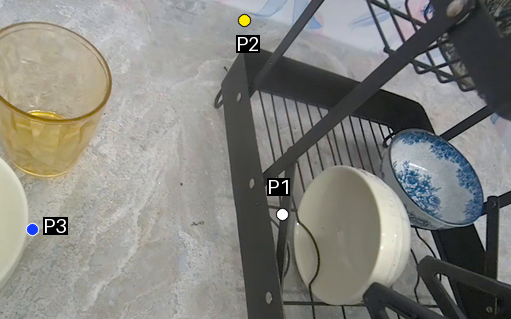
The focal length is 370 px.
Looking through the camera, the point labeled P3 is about 271 millimeters away.
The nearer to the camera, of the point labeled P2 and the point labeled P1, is the point labeled P1.
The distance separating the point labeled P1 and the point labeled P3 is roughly 198 millimeters.
